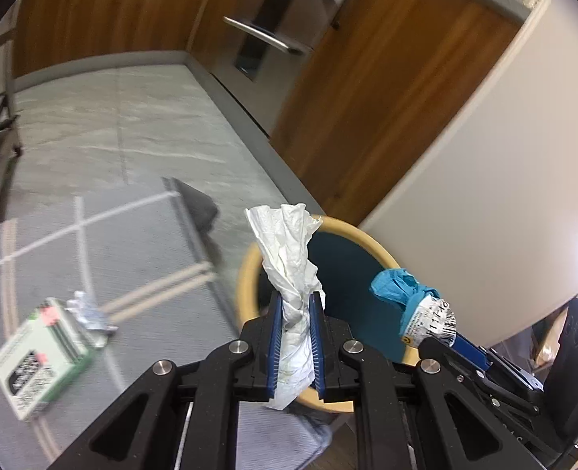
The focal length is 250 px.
Operator: Need the farther of the crumpled white tissue at <290, 244> and the white wall at <500, 179> from the camera.
Robot: the white wall
Operator: What is the distance between the crumpled white tissue at <290, 244> and the white wall at <500, 179>, measured point to point?
Robot: roughly 11.8 inches
Operator: Given the point at <116, 287> and the point at <184, 129>, return the one farther from the camera.
Robot: the point at <184, 129>
Operator: Which sits closer to the camera, the grey striped rug at <111, 244> or the point at <159, 208>, in this frame?
Robot: the grey striped rug at <111, 244>
